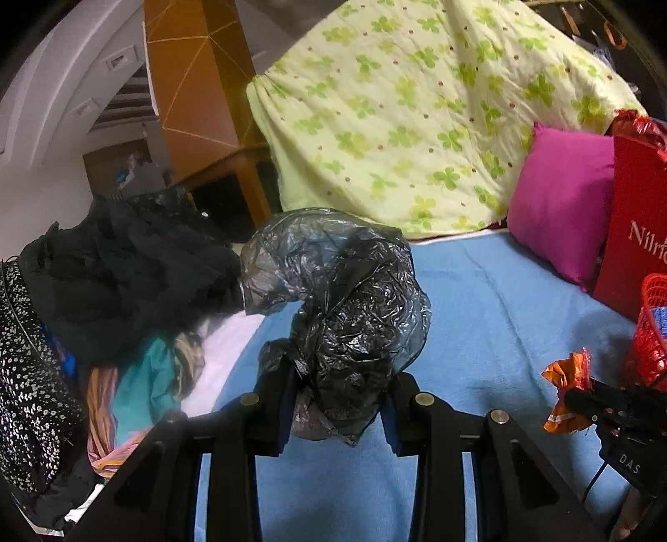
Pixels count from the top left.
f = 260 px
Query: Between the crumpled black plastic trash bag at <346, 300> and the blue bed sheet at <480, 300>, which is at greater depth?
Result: the blue bed sheet
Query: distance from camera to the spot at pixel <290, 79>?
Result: around 32.6 inches
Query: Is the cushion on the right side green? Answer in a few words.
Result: No, it's pink.
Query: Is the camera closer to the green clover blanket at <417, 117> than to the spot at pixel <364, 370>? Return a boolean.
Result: false
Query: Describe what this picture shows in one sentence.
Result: A black two-jawed gripper has a crumpled black plastic bag between its jaws above a blue-covered surface, with piled clothes on the left and a leaf-patterned cloth, a pink cushion and a red bag behind and to the right.
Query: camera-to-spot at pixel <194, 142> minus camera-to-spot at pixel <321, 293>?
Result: around 29.0 inches
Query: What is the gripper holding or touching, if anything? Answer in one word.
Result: Bag
